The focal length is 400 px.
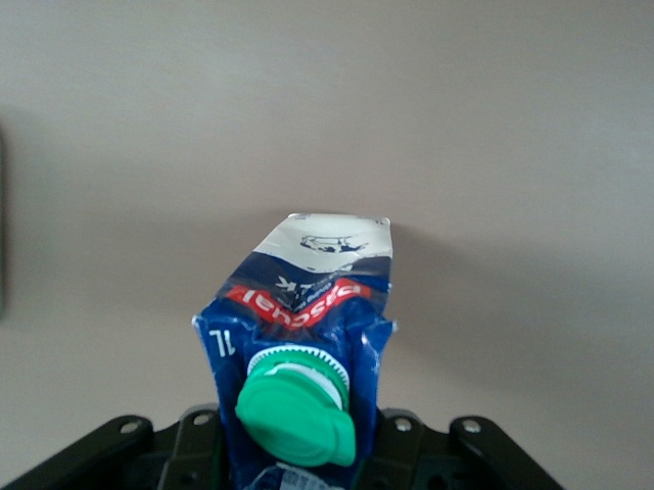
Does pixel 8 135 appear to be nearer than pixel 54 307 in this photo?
Yes

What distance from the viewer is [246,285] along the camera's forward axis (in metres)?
0.147

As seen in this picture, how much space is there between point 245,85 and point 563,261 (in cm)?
29.6

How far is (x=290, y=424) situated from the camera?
108 mm

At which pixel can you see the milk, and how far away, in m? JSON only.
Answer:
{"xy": [302, 327], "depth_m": 0.127}

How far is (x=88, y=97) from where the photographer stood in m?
0.339

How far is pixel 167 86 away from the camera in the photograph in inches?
12.92

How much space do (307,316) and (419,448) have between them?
0.170ft

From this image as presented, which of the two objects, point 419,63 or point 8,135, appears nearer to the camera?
point 419,63

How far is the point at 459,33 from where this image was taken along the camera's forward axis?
292 millimetres

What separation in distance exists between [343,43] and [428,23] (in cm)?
6.5

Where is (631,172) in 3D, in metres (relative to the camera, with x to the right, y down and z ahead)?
(0.230, -0.057, 0.299)

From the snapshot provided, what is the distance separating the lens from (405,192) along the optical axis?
32.4 cm

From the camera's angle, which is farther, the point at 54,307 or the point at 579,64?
the point at 54,307

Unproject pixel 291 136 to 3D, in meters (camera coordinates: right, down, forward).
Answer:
(-0.031, -0.091, 0.325)

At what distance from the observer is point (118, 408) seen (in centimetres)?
40.9

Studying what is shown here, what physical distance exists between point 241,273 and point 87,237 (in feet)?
0.934

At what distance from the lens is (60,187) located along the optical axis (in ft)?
1.185
